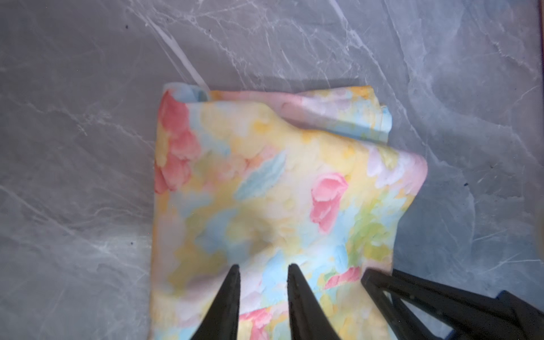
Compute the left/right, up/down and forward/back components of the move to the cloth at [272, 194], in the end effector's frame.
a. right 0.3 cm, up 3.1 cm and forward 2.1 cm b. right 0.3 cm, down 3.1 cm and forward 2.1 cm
a
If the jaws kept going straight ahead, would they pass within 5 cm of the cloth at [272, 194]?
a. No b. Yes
b
